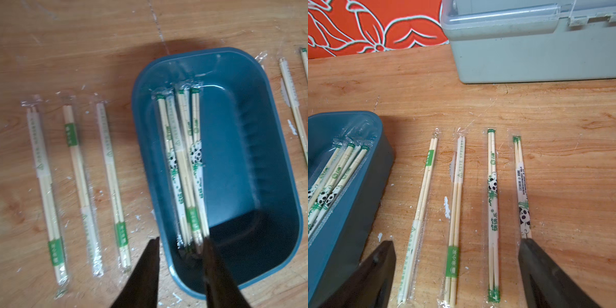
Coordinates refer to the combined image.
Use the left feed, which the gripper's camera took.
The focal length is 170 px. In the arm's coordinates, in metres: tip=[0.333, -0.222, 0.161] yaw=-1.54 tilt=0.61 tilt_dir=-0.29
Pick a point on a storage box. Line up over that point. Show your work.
Storage box: pixel (276, 186)
Going straight down, the gripper lands at: (161, 212)
Gap right in the picture ≈ 0.156 m
Gap up in the picture ≈ 0.018 m
Picture right, in the arm's axes = (cos(yaw), sin(yaw)) = (cos(-1.54), sin(-1.54)) = (0.031, -1.000)
Picture up, in the arm's axes = (-sin(yaw), cos(yaw)) = (1.000, 0.031)
Move = gap right · picture right + gap up · picture up = 0.156 · (0.031, -1.000) + 0.018 · (1.000, 0.031) = (0.023, -0.155) m
New position = tip + move = (0.333, -0.222) + (0.023, -0.155) = (0.356, -0.377) m
Length of the move = √(0.023² + (-0.155)²) = 0.157 m
Lined up to begin with (within 0.02 m)? 0.157 ≥ 0.02, so no
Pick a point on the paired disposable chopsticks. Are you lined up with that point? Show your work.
Paired disposable chopsticks: pixel (185, 164)
Going straight down, the gripper lands at: (161, 212)
Gap right in the picture ≈ 0.038 m
Gap up in the picture ≈ 0.046 m
Picture right, in the arm's axes = (cos(yaw), sin(yaw)) = (cos(-1.54), sin(-1.54)) = (0.031, -1.000)
Picture up, in the arm's axes = (-sin(yaw), cos(yaw)) = (1.000, 0.031)
Move = gap right · picture right + gap up · picture up = 0.038 · (0.031, -1.000) + 0.046 · (1.000, 0.031) = (0.047, -0.037) m
New position = tip + move = (0.333, -0.222) + (0.047, -0.037) = (0.380, -0.259) m
Length of the move = √(0.047² + (-0.037)²) = 0.060 m
Lined up (within 0.02 m)? 0.060 ≥ 0.02, so no
